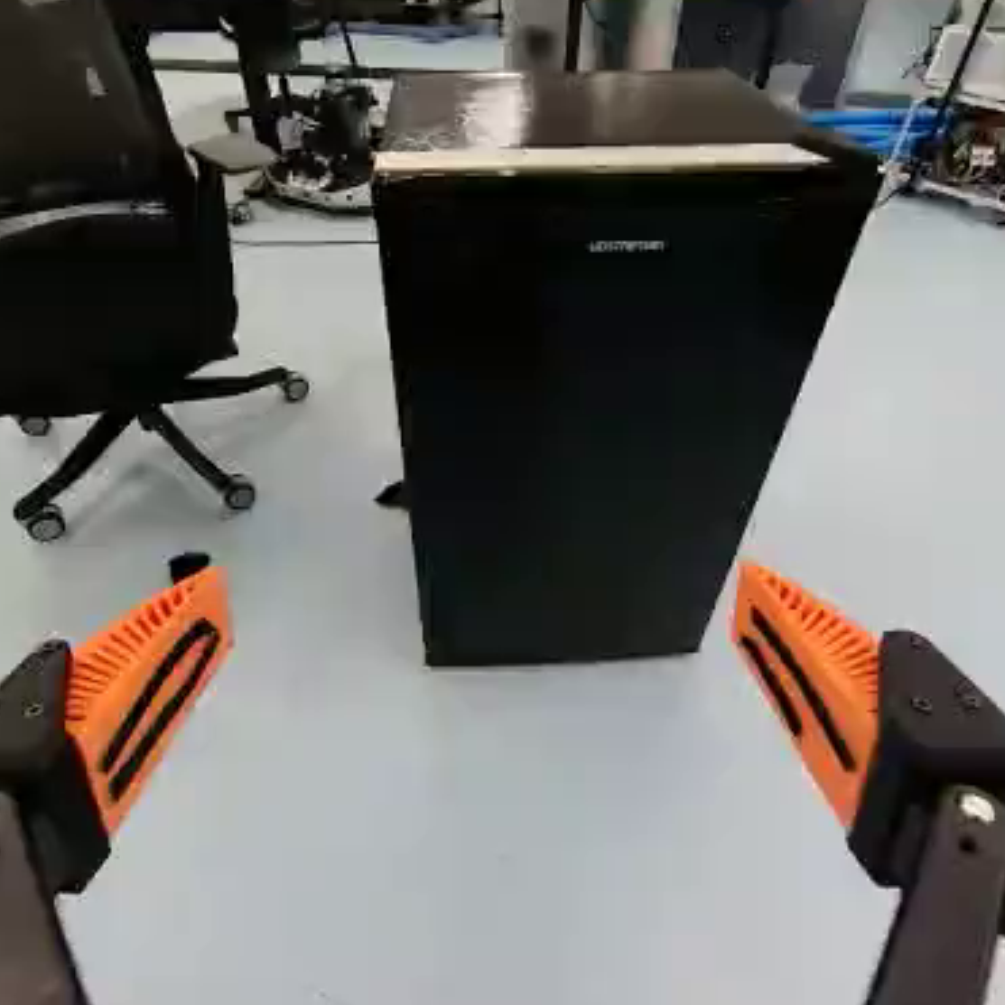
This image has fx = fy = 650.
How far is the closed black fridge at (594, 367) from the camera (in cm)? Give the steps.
Real size ≈ 44.4 cm
Opposite edges: (394, 367), (808, 367)
Apparent size = 808 - 394 = 414 px
Depth = focal length × real size / apparent size = 650 × 44.4 / 414 = 69.7 cm
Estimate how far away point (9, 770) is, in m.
0.106
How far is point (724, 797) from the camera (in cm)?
89.4
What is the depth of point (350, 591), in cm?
116.0
